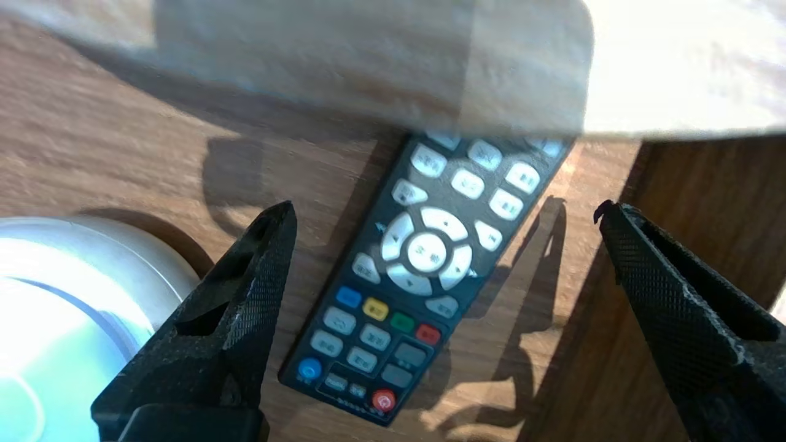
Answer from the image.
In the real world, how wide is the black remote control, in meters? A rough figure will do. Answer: roughly 0.05 metres
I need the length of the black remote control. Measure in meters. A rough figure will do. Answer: roughly 0.11 metres
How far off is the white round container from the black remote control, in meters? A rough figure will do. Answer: roughly 0.10 metres
